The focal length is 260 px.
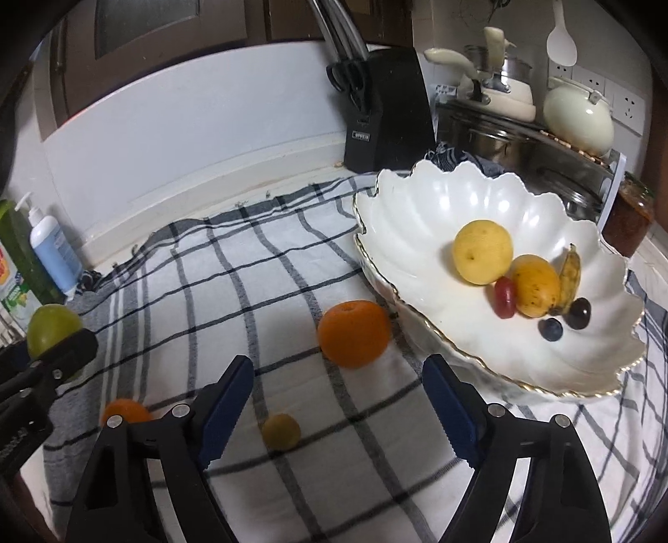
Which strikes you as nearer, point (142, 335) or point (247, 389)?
point (247, 389)

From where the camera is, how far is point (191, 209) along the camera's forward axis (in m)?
0.356

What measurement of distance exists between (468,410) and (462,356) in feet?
0.133

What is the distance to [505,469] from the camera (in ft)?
0.143

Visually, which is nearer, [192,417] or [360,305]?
[192,417]

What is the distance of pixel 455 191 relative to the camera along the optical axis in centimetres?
26.3

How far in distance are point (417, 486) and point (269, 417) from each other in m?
0.103

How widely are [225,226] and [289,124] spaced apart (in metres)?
0.218

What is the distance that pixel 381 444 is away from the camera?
133 millimetres

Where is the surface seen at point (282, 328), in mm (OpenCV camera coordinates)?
(-44, 33, 199)

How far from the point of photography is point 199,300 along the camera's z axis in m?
0.225

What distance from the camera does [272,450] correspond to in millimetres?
132

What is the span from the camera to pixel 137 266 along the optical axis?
266 mm

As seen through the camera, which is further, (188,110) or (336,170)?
(336,170)

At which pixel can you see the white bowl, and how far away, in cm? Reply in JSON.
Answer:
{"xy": [417, 216], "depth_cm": 25.7}

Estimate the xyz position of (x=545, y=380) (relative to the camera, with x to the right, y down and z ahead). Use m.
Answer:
(0.150, 0.067, 0.131)

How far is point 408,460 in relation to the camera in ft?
0.406

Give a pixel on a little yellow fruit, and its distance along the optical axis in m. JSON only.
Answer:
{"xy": [281, 432], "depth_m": 0.127}

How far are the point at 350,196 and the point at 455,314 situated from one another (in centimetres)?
21.8
